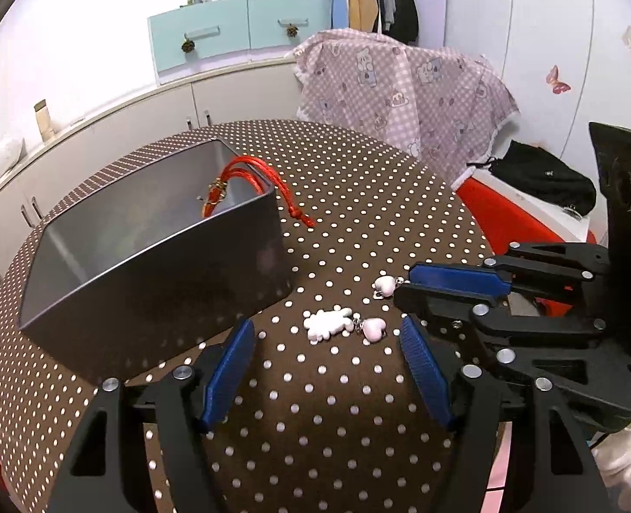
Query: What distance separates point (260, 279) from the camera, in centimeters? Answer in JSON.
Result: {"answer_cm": 12.6}
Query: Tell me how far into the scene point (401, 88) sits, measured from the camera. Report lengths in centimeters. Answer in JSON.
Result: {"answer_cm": 58.9}
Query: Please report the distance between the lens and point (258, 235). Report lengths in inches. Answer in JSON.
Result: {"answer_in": 4.3}
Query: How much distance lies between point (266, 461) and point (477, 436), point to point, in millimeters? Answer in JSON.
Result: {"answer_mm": 85}
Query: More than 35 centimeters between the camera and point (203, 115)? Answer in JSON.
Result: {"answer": true}
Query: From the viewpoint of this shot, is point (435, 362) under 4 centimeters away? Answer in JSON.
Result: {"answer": false}
